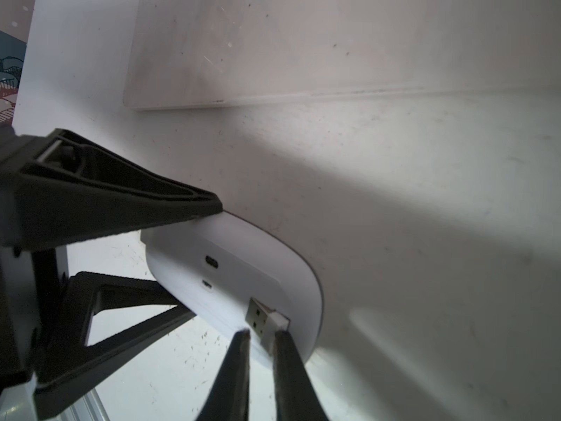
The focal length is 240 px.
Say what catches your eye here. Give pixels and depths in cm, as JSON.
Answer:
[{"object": "wireless mouse receiver", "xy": [258, 314], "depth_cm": 9.5}]

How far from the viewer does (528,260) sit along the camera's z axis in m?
0.082

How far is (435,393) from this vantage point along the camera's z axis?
9.4 cm

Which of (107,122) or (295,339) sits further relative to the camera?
(107,122)

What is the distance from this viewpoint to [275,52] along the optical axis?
0.127 m

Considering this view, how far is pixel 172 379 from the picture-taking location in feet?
0.533

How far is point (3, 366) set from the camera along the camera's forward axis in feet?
0.223

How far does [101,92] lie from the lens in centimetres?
23.8

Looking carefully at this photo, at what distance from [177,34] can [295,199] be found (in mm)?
157

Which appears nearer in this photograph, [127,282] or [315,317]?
[315,317]

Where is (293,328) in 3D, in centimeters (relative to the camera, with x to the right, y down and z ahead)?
(0.5, 4.3, 9.4)

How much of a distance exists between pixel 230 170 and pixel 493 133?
115 mm

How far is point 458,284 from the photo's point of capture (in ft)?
0.298

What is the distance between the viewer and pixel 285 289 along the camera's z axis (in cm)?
9.3

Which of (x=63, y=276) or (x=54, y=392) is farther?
(x=63, y=276)

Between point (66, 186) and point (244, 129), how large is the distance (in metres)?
0.091

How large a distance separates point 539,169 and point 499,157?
10 mm

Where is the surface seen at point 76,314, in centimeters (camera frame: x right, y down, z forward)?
(-9.8, 4.7, 10.6)
